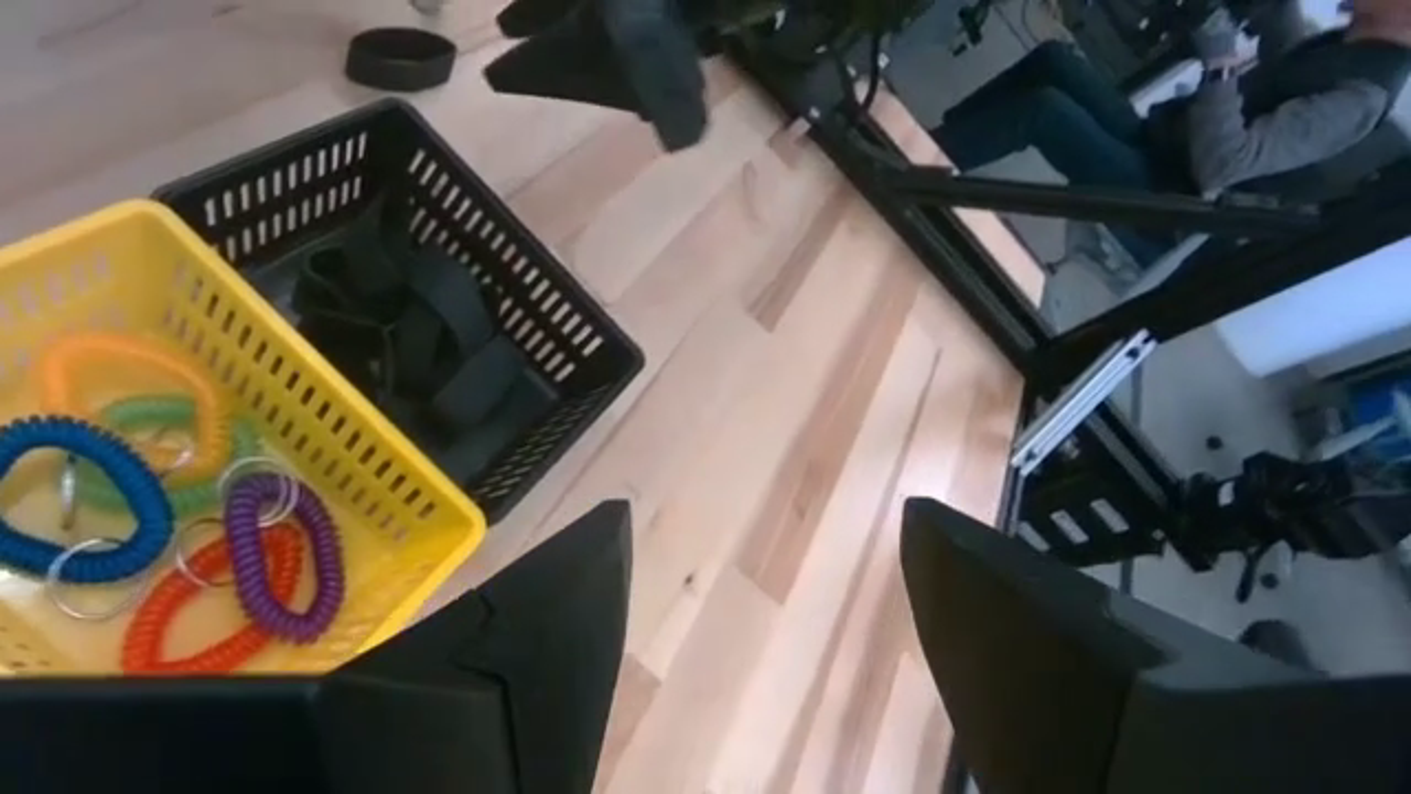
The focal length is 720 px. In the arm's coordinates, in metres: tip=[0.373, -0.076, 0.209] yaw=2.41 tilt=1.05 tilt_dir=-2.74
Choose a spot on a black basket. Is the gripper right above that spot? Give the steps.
Black basket: at (419, 331)
Going straight down, the gripper lands at: (387, 709)
Offset right in the picture ≈ -0.027 m (measured parallel to the ground, though from here the point appears right of the landing spot)
Offset up in the picture ≈ 0.138 m
Picture right, in the arm's axes = (cos(yaw), sin(yaw)) = (cos(2.41), sin(2.41)) = (-0.744, 0.668)
Picture up, in the arm's axes = (-sin(yaw), cos(yaw)) = (-0.668, -0.744)
Move = offset right × picture right + offset up × picture up = -0.027 × (-0.744, 0.668) + 0.138 × (-0.668, -0.744) = (-0.072, -0.121) m
New position = tip + move = (0.373, -0.076) + (-0.072, -0.121) = (0.301, -0.197) m
Distance to move = √((-0.072)² + (-0.121)²) = 0.141 m
Lined up (within 0.02 m)? 0.141 ≥ 0.02, so no
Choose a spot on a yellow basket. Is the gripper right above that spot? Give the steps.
Yellow basket: at (199, 442)
Going straight down, the gripper lands at: (387, 709)
Offset right in the picture ≈ -0.085 m
Offset up in the picture ≈ 0.075 m
Picture right, in the arm's axes = (cos(yaw), sin(yaw)) = (cos(2.41), sin(2.41)) = (-0.744, 0.668)
Picture up, in the arm's axes = (-sin(yaw), cos(yaw)) = (-0.668, -0.744)
Move = offset right × picture right + offset up × picture up = -0.085 × (-0.744, 0.668) + 0.075 × (-0.668, -0.744) = (0.013, -0.113) m
New position = tip + move = (0.373, -0.076) + (0.013, -0.113) = (0.386, -0.189) m
Distance to move = √(0.013² + (-0.113)²) = 0.114 m
Lined up (within 0.02 m)? 0.114 ≥ 0.02, so no
